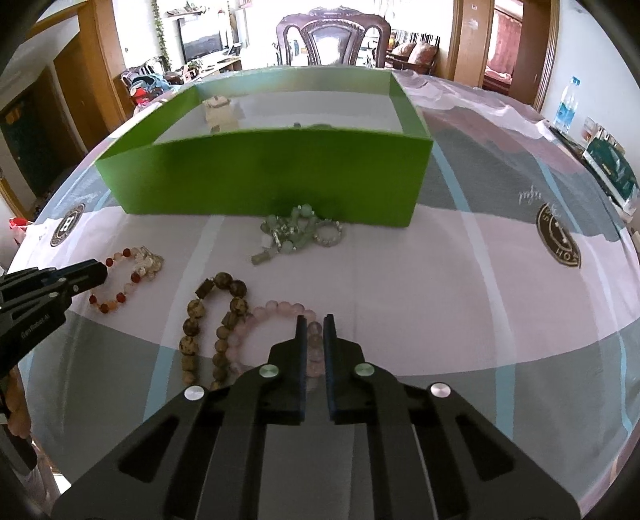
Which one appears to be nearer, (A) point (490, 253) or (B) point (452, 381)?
(B) point (452, 381)

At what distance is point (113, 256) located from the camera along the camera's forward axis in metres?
0.17

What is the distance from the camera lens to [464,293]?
13.9cm

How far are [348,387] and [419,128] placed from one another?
0.15 metres

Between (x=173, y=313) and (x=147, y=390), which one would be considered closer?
(x=147, y=390)

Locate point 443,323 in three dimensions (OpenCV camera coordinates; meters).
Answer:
(0.075, 0.037, 0.129)

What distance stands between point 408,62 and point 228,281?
2.79 m

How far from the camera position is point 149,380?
113mm

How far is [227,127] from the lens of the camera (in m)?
0.23

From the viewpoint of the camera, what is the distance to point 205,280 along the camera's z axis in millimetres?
153

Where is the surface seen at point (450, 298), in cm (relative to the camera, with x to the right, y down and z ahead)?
(8.4, 2.4, 13.7)

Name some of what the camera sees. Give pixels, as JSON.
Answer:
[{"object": "small silver ring bracelet", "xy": [328, 236]}, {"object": "pink bead bracelet", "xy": [279, 315]}, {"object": "brown mottled bead bracelet", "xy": [211, 320]}]

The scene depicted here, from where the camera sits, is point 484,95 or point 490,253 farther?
point 484,95

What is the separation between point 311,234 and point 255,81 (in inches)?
9.66

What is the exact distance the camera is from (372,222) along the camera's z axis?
170 mm

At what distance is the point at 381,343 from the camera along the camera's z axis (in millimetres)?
126

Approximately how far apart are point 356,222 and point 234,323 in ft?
0.35

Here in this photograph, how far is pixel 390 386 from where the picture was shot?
0.07 m
